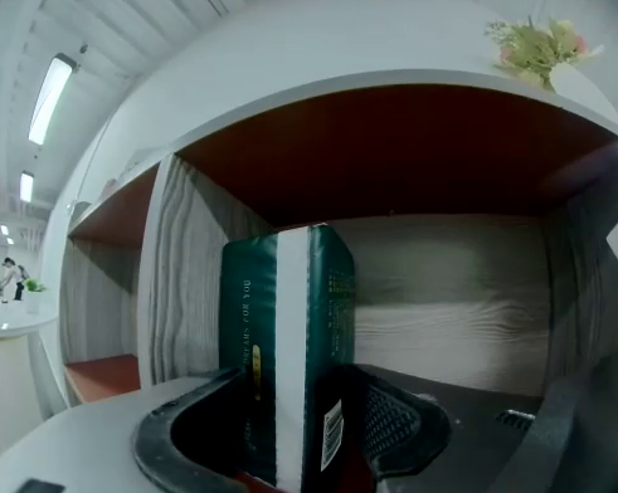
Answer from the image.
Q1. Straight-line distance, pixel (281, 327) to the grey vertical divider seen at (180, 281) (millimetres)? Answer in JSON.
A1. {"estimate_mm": 60}

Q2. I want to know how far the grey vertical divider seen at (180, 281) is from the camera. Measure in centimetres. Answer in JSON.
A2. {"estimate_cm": 8.7}

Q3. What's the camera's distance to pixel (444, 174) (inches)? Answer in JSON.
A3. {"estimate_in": 4.6}

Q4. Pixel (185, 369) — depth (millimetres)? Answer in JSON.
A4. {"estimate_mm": 78}

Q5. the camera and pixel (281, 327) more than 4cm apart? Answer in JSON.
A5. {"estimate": true}

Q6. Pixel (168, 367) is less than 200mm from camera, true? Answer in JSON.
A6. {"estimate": true}

